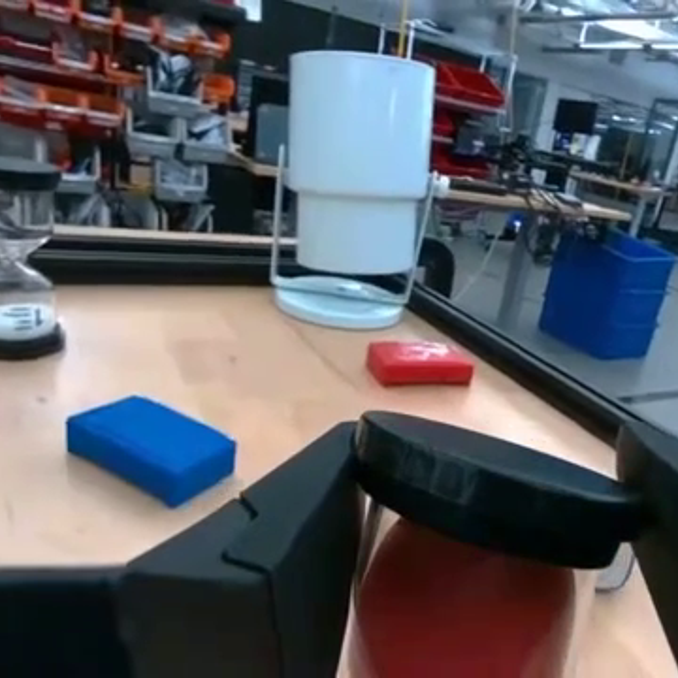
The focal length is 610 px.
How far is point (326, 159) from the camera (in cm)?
42.4
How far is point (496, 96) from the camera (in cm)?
454.3
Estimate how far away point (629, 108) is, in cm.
529.1
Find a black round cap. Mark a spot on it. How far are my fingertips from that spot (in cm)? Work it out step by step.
Where the fingertips would meet: at (492, 444), depth ≈ 10.9 cm
Black round cap: at (484, 494), depth ≈ 7.9 cm
Forward = object depth - fingertip depth = 7.9 - 10.9 = -3.0 cm
Right of the fingertips ≈ -0.4 cm
Down from the fingertips ≈ 0.1 cm
Distance = √(forward² + right² + down²) = √((-3.0)² + (-0.4)² + 0.1²) = 3.0 cm
